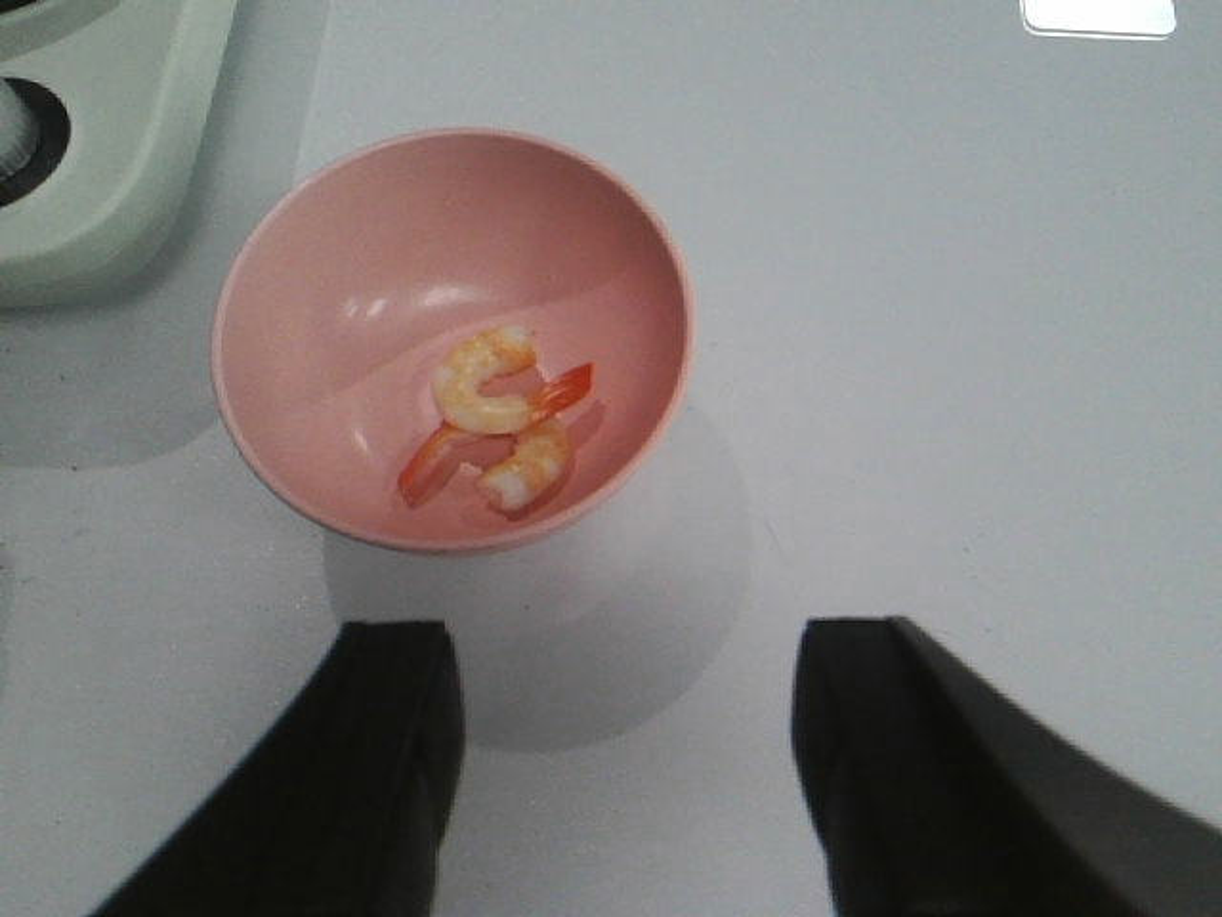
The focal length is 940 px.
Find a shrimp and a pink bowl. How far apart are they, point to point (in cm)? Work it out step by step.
Shrimp: pixel (503, 352), depth: about 31.1 cm
Pink bowl: pixel (426, 239), depth: about 31.2 cm
Difference across the image: about 4.5 cm
Depth difference = 31.2 - 31.1 = 0.1 cm
Straight-line distance = sqrt(difference across the image^2 + depth difference^2) = sqrt(4.5^2 + 0.1^2) = 4.5 cm
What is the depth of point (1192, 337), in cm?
33.5
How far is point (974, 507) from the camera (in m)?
0.310
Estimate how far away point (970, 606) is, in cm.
29.7
